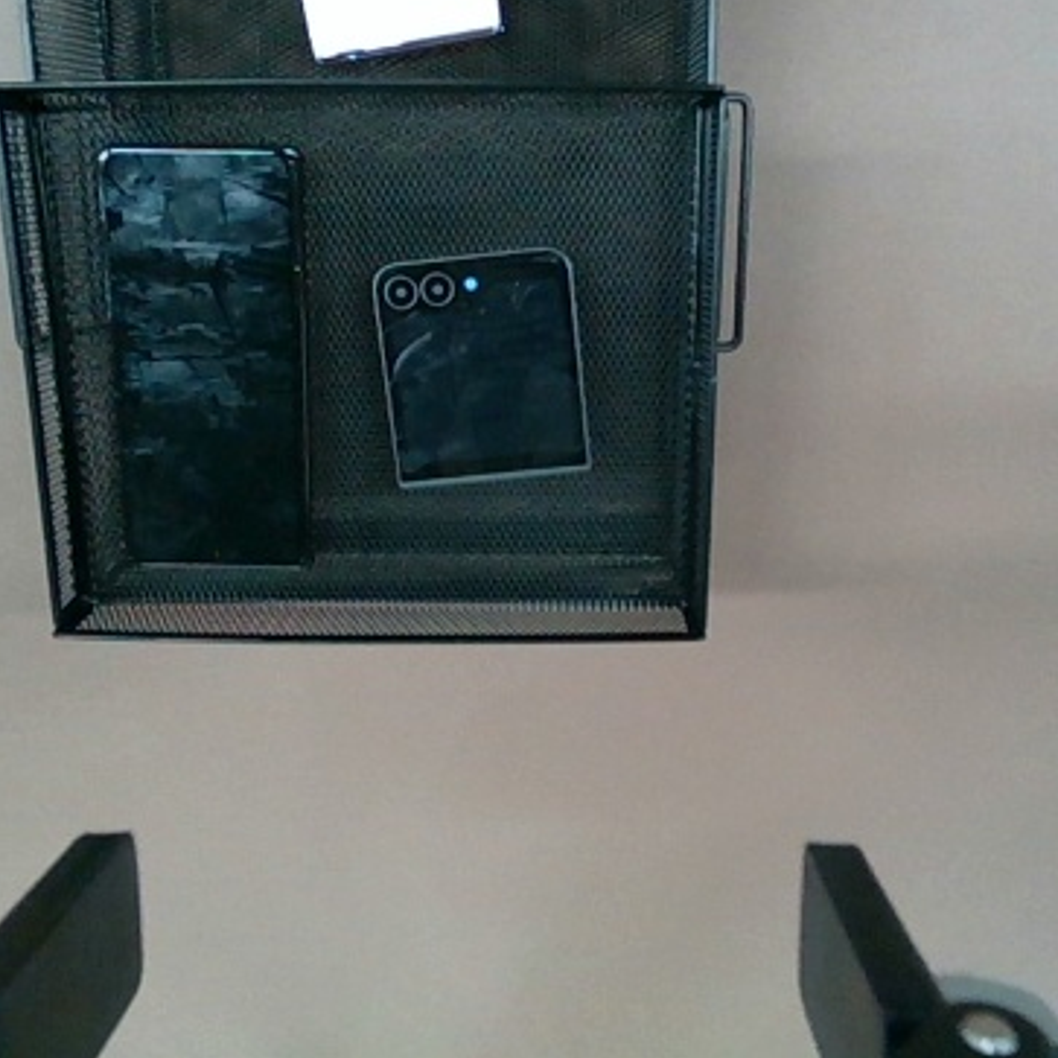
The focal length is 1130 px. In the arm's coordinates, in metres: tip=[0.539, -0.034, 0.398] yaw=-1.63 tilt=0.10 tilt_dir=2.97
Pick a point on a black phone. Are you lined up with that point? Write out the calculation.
Black phone: at (202, 220)
Where the gripper would land: (525, 475)
Gap right in the picture: about -0.114 m
Gap up in the picture: about 0.092 m
Picture right, in the arm's axes = (cos(yaw), sin(yaw)) = (cos(-1.63), sin(-1.63)) = (-0.059, -0.998)
Picture up, in the arm's axes = (-sin(yaw), cos(yaw)) = (0.998, -0.059)
Move = gap right * picture right + gap up * picture up = -0.114 * (-0.059, -0.998) + 0.092 * (0.998, -0.059) = (0.099, 0.108) m
Target = tip + move = (0.539, -0.034) + (0.099, 0.108) = (0.638, 0.074) m
Length of the move = sqrt(0.099^2 + 0.108^2) = 0.147 m
Lined up (within 0.02 m)? 0.147 >= 0.02, so no
